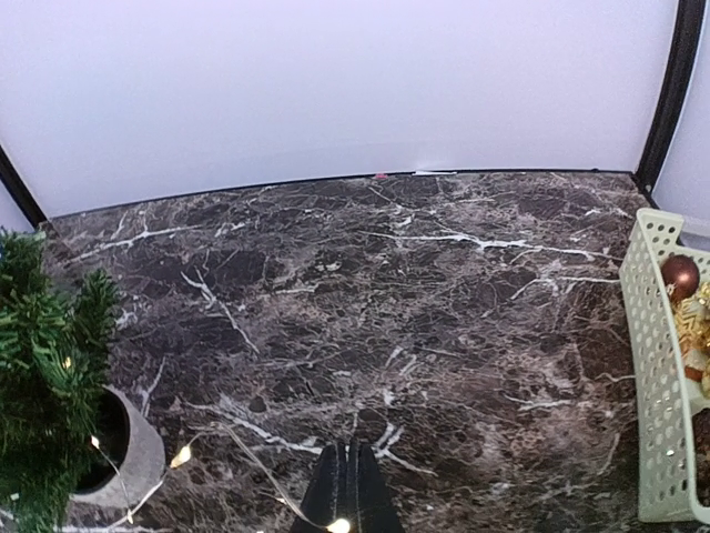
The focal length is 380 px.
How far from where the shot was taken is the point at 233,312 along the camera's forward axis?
1.290ft

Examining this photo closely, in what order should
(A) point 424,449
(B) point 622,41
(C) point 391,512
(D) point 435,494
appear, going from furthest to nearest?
(B) point 622,41 → (A) point 424,449 → (D) point 435,494 → (C) point 391,512

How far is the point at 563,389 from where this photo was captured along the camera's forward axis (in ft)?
0.923

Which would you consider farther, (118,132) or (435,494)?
(118,132)

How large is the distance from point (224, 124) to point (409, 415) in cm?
46.3

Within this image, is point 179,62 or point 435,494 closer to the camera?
point 435,494

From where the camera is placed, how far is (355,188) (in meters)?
0.515

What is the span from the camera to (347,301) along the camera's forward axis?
383 millimetres

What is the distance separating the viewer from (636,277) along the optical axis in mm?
300

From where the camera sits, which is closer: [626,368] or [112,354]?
[626,368]

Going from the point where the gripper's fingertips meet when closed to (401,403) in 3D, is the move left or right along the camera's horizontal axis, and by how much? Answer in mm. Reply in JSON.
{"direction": "right", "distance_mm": 47}

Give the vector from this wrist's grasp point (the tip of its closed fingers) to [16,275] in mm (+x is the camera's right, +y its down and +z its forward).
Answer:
(-171, -47, 53)

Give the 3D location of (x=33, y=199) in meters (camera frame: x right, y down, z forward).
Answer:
(-0.677, -0.148, 0.628)

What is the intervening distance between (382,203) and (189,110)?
31.7cm

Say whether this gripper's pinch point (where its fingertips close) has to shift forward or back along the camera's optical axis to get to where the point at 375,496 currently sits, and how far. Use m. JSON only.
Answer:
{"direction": "back", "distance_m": 0.026}

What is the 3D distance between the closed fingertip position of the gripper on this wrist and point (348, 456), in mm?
205

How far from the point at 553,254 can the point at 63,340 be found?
447 millimetres

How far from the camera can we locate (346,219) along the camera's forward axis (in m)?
0.471

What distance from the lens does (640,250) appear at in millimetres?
290

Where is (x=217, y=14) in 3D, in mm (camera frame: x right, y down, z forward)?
(-164, -325, 398)

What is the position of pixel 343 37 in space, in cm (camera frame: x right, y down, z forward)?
(-0.2, -29.0, 42.0)

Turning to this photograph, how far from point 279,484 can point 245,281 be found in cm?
23.0

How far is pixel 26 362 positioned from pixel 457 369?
319mm

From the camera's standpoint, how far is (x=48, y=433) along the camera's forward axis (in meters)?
0.164

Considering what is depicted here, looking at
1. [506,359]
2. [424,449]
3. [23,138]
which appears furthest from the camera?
[23,138]

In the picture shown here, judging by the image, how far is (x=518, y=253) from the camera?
1.290 feet

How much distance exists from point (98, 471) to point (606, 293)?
49.4 centimetres
